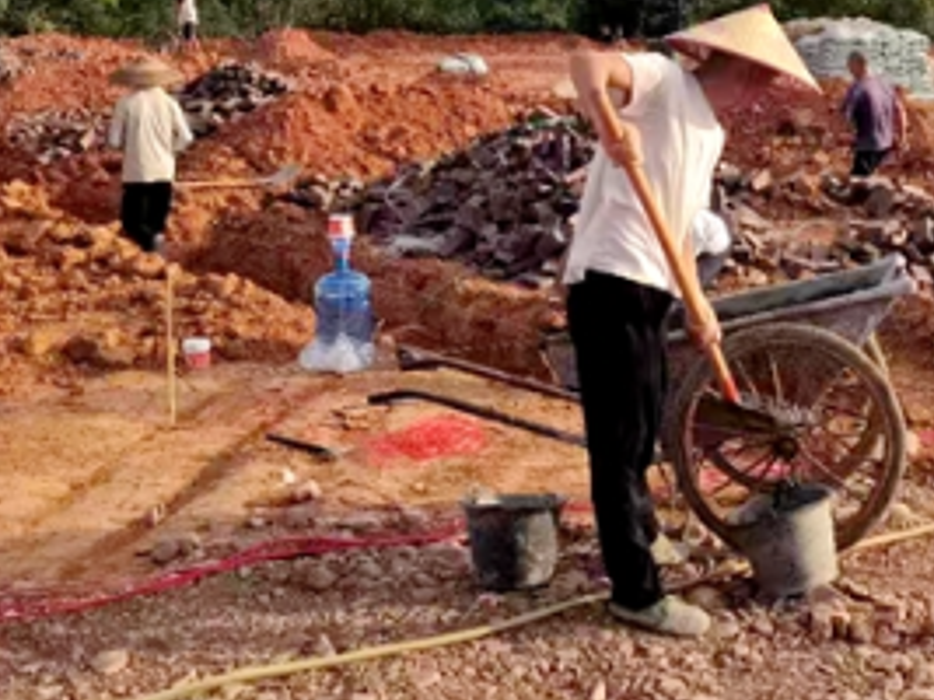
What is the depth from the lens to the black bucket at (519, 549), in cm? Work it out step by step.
Opposite edges: (512, 494), (512, 592)
Physical size across the line of sight ≈ 27.3 cm
Size in the image = 592 − 494 = 98 px
Focal length ≈ 1430 px
Depth = focal length × physical size ÷ size in the image = 1430 × 27.3 ÷ 98 = 398.4 cm
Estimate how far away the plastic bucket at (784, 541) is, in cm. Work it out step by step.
Opposite edges: (790, 482), (790, 600)
Physical size across the line of sight ≈ 31.9 cm
Size in the image = 600 − 482 = 118 px
Depth = focal length × physical size ÷ size in the image = 1430 × 31.9 ÷ 118 = 386.6 cm
